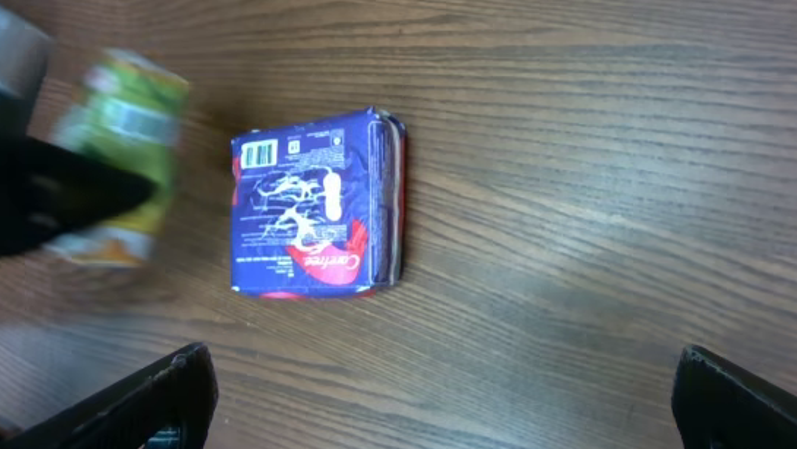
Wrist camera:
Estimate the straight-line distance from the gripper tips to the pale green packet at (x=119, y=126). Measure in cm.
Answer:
29.0 centimeters.
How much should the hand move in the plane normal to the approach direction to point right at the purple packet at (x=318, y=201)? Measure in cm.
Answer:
Left 8.5 centimeters; down 6.4 centimeters.
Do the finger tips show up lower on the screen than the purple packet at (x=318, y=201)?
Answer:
Yes.
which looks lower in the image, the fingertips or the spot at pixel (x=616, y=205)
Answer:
The fingertips.
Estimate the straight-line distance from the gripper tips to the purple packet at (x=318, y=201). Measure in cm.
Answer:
24.2 centimeters.
